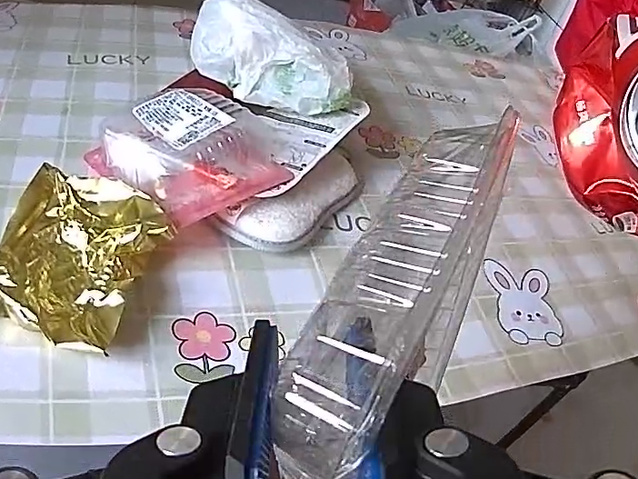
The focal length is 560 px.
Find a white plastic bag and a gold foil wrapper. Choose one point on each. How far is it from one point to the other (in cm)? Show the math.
White plastic bag: pixel (249, 47), depth: about 46.4 cm
Gold foil wrapper: pixel (77, 240), depth: about 35.9 cm
Gap in the image plane: about 18.9 cm
Depth gap = 46.4 - 35.9 = 10.5 cm
Total distance = sqrt(gap in the image plane^2 + depth gap^2) = sqrt(18.9^2 + 10.5^2) = 21.6 cm
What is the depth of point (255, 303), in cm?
38.7
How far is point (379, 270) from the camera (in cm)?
11.8
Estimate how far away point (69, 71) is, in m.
0.537
